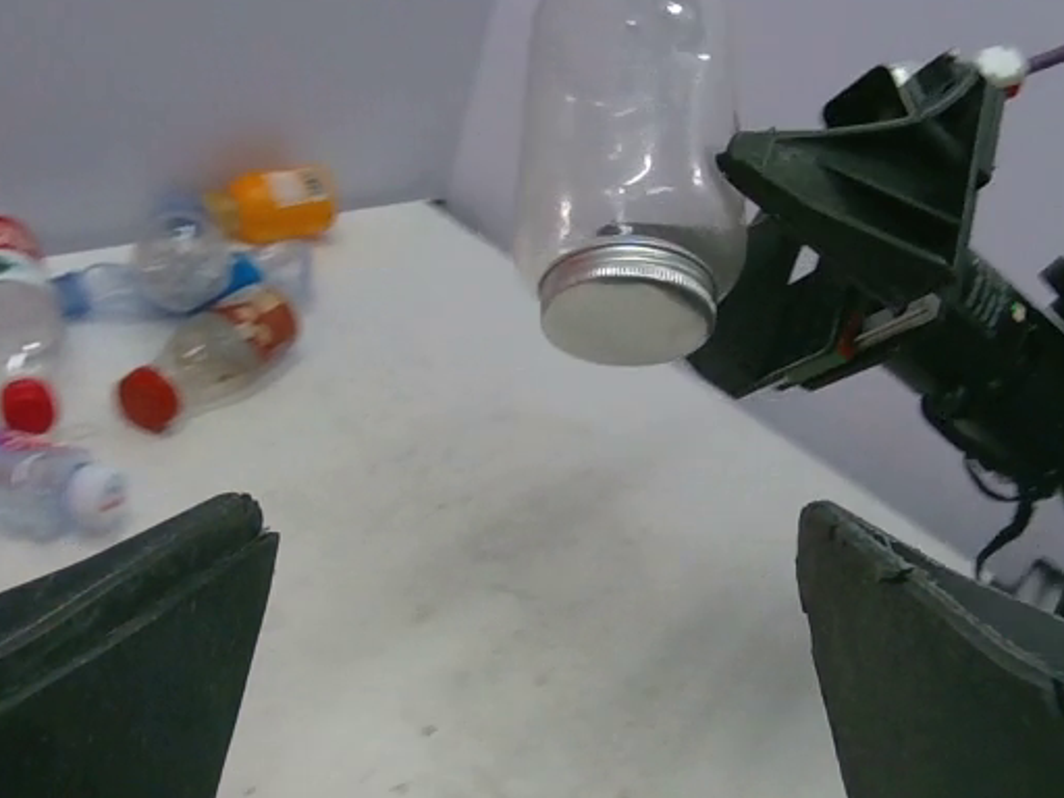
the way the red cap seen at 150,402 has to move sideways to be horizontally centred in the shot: right.
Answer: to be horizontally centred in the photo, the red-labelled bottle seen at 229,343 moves right.
